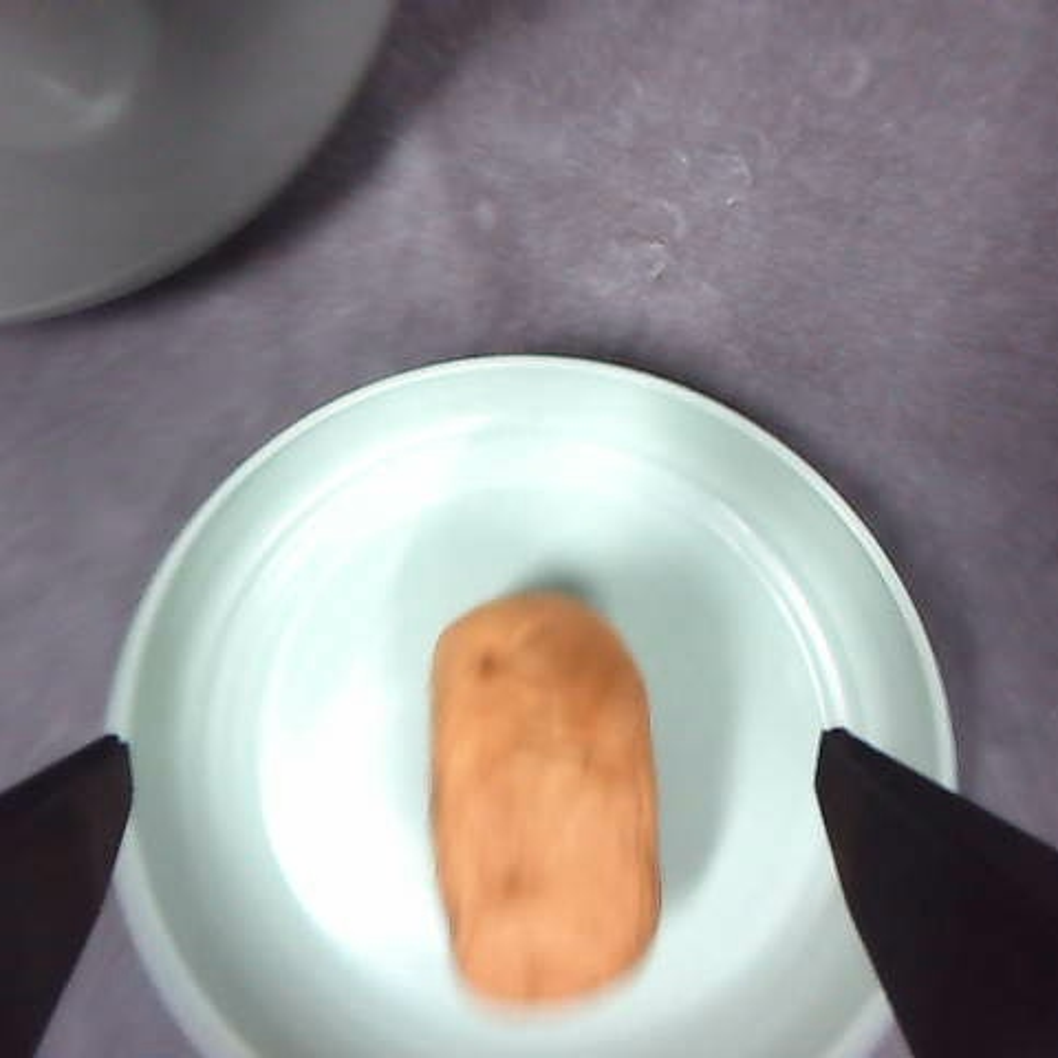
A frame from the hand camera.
What is the depth value of the orange-brown potato in inches? Return JSON.
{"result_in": 8.2}

Please tell me how long the orange-brown potato is. (Unit: inches) Return JSON.
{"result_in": 3.4}

Do you know how wide the orange-brown potato is in inches? Return JSON.
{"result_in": 1.9}

